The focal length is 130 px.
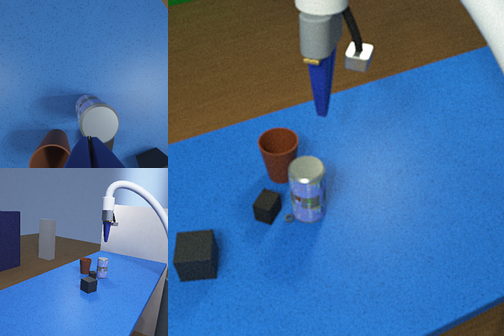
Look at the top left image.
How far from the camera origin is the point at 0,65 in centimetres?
29.3

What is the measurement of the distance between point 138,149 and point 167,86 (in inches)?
7.25

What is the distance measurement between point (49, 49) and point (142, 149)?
35.5 cm

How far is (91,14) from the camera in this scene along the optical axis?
0.311 meters

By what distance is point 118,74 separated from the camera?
329 mm

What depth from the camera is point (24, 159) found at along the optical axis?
31.3 centimetres

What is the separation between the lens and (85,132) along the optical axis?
7.92 inches

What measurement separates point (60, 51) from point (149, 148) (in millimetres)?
345

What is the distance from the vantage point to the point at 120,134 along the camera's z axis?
0.339m

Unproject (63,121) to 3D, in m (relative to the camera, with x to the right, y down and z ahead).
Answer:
(-0.051, 0.095, 0.319)

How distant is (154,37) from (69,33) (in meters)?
0.217

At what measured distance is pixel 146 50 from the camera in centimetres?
33.4

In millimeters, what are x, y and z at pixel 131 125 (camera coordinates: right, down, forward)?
(124, 109, 342)

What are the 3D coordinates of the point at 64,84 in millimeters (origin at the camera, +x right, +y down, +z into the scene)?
(-48, 0, 314)

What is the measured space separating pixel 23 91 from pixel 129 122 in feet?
0.915

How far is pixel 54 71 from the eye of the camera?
309 mm

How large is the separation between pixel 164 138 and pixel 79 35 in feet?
1.158

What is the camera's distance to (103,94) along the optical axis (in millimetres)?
327
